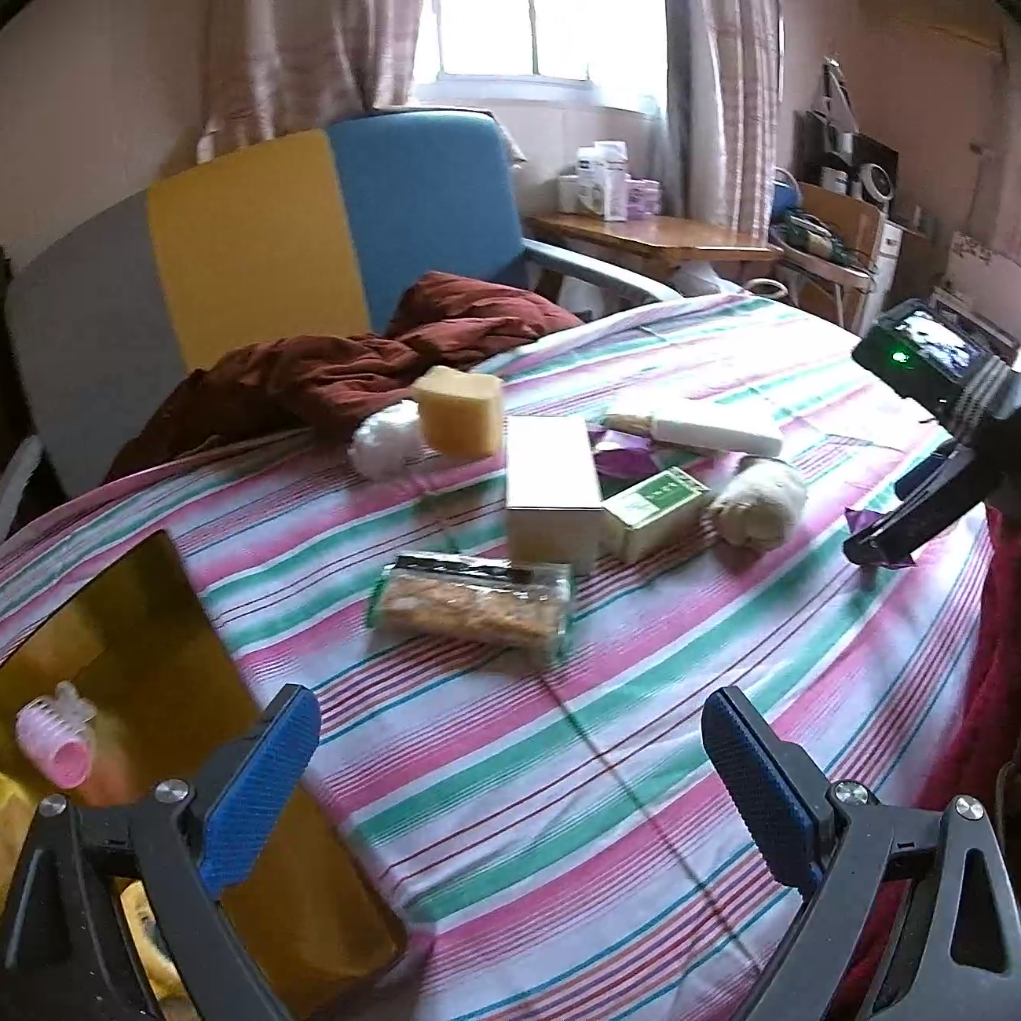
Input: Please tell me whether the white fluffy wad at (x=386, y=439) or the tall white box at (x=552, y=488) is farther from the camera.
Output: The white fluffy wad is further.
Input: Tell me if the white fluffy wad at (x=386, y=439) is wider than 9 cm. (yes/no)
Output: no
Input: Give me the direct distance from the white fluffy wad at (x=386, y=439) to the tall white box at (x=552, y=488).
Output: It's about 0.142 m.
